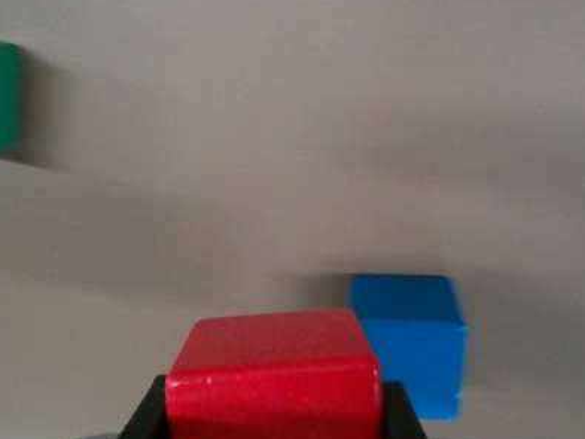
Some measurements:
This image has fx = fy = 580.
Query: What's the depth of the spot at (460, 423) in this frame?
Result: 30.7 cm.
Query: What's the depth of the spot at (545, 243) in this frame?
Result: 26.9 cm.
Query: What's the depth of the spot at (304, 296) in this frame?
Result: 29.4 cm.
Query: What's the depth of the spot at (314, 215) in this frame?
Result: 28.0 cm.
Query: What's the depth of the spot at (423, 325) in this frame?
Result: 23.9 cm.
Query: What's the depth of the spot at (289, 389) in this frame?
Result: 13.4 cm.
